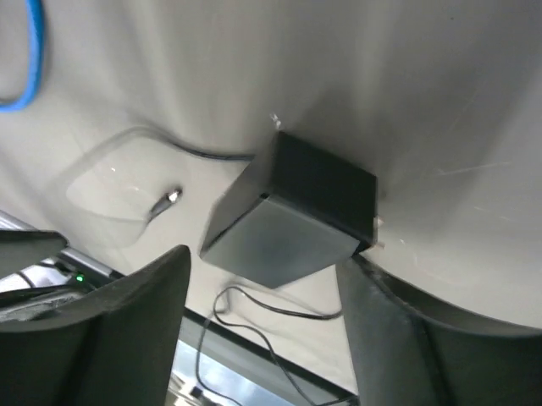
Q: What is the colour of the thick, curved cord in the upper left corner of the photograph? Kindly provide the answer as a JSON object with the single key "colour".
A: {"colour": "blue"}
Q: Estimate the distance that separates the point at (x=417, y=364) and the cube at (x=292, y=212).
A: around 2 inches
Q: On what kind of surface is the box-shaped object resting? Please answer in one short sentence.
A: It is resting on a smooth, flat, light grey surface.
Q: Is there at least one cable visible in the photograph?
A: Yes, at least one cable is visible in the photograph.
